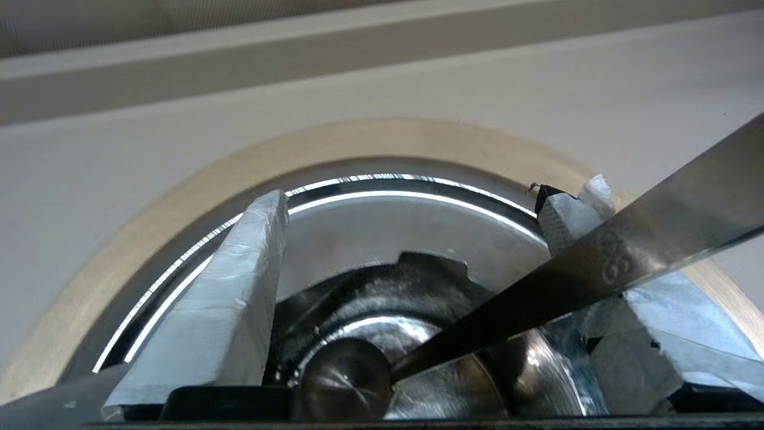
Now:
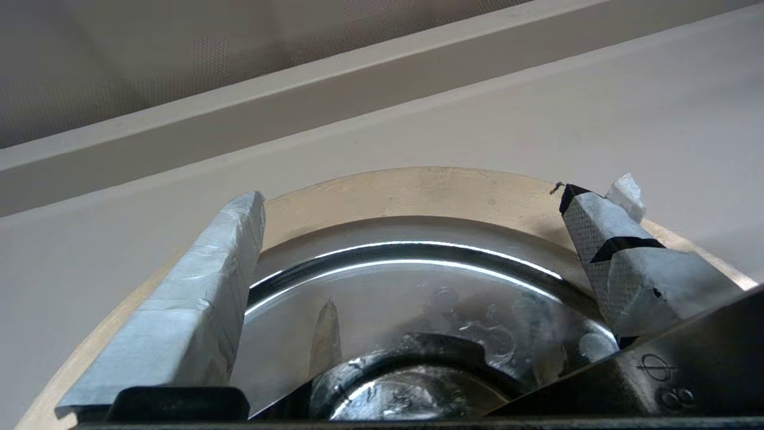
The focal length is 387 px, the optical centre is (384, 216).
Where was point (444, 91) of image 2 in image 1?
[452, 55]
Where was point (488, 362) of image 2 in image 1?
[470, 278]
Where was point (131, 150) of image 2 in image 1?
[158, 73]
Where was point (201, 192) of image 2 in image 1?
[221, 120]
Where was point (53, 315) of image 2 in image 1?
[78, 214]
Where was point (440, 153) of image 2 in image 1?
[443, 109]
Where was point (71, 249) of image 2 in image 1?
[95, 158]
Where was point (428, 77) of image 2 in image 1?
[439, 40]
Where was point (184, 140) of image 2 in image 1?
[209, 70]
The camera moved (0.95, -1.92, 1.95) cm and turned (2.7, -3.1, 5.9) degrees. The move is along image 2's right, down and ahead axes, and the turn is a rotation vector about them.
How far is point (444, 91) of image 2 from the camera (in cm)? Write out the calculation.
In image 1: (452, 55)
Lens distortion: small
Without the rotation = (452, 55) rotated by (-2.7, 3.1, -5.9) degrees = (456, 67)
Disparity in y = 67 - 91 = -24 px
Pixels from centre = 67 - 216 = -149 px
Depth = (focal length · move down - pixels from centre · move ahead) / disparity = (387 · (-1.92) - (-149) · 1.95) / (-24) = (-743.04 - (-290.55)) / (-24) = -452.49 / (-24) = 18.9 cm
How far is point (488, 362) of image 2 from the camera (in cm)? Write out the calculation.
In image 1: (470, 278)
Lens distortion: small
Without the rotation = (470, 278) rotated by (-2.7, 3.1, -5.9) degrees = (500, 287)
Disparity in y = 287 - 362 = -75 px
Pixels from centre = 287 - 216 = 71 px
Depth = (focal length · move down - pixels from centre · move ahead) / disparity = (387 · (-1.92) - 71 · 1.95) / (-75) = (-743.04 - 138.45) / (-75) = -881.49 / (-75) = 11.8 cm
